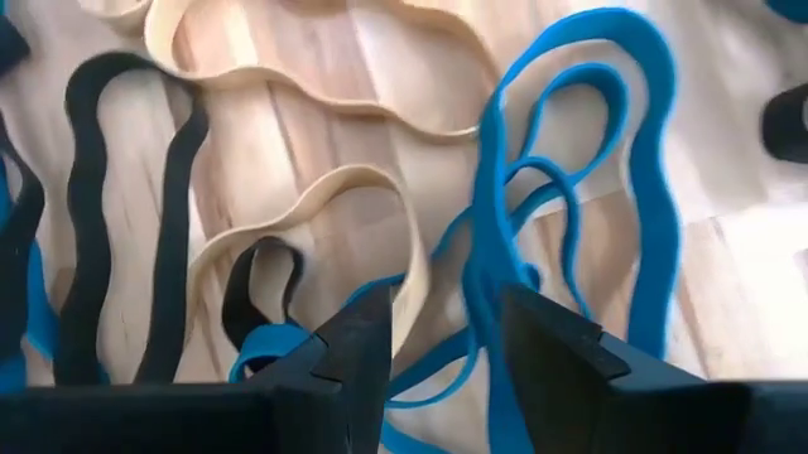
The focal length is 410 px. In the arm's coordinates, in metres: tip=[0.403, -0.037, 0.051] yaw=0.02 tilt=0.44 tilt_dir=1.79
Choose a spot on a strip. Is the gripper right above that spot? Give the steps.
Strip: at (105, 67)
Spot straight below the gripper: (449, 283)
Error right in the picture ≈ -0.145 m
Error up in the picture ≈ 0.090 m
Picture right, in the arm's axes = (cos(yaw), sin(yaw)) = (cos(0.02), sin(0.02)) = (1.000, 0.020)
Picture up, in the arm's axes = (-sin(yaw), cos(yaw)) = (-0.020, 1.000)
Move = error right × picture right + error up × picture up = -0.145 × (1.000, 0.020) + 0.090 × (-0.020, 1.000) = (-0.147, 0.087) m
Target = tip + move = (0.403, -0.037) + (-0.147, 0.087) = (0.256, 0.050) m
Distance to move = √((-0.147)² + 0.087²) = 0.171 m
Lined up (within 0.02 m)? 0.171 ≥ 0.02, so no
